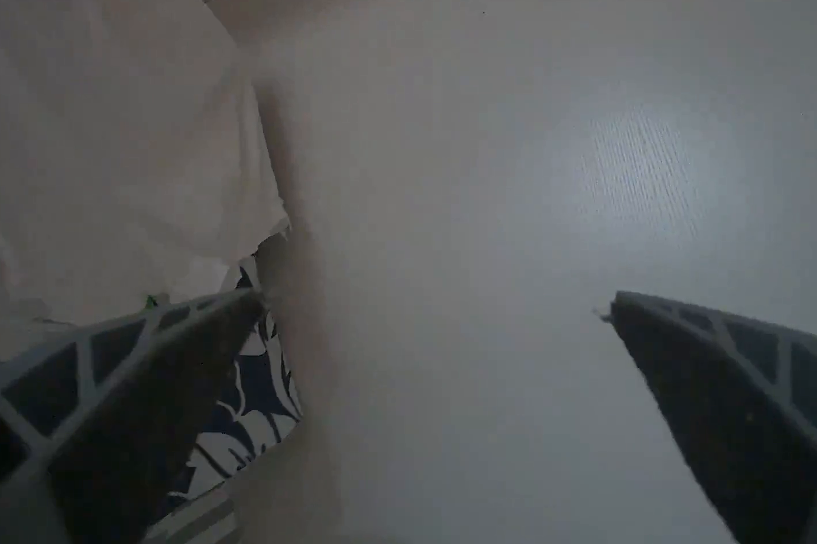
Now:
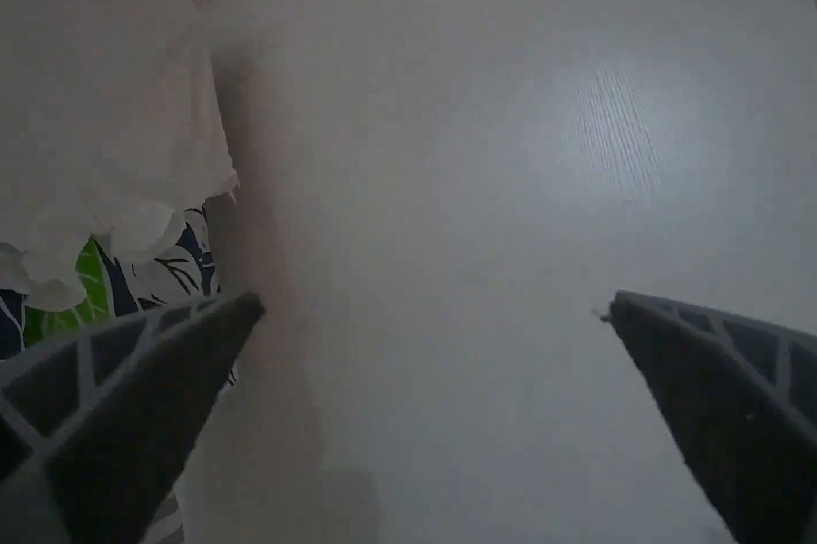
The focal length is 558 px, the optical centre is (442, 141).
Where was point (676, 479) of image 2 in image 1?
[718, 530]
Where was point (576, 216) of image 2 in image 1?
[613, 262]
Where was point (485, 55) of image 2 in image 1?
[516, 99]
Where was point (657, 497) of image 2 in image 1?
out of view
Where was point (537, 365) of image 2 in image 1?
[575, 415]
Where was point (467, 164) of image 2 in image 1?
[500, 208]
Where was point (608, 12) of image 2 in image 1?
[640, 55]
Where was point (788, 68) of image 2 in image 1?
out of view
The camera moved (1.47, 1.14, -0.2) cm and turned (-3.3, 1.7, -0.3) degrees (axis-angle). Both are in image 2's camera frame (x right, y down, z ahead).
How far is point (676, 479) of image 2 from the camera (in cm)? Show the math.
In image 1: (718, 530)
Lens distortion: too large to triangulate
Depth ≈ 40.5 cm
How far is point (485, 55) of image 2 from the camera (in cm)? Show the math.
In image 1: (516, 99)
Lens distortion: small
With the camera's turn undone = (516, 99) rotated by (3.3, -1.7, 0.3) degrees = (500, 67)
Parallax in x = 500 - 485 = 15 px
Pixels from centre = 500 - 442 = 58 px
Depth = (focal length · move right - pixels from centre · move ahead) / parallax = (558 · 1.47 - 58 · (-0.2)) / 15 = (820.26 - (-11.6)) / 15 = 831.86 / 15 = 55.5 cm
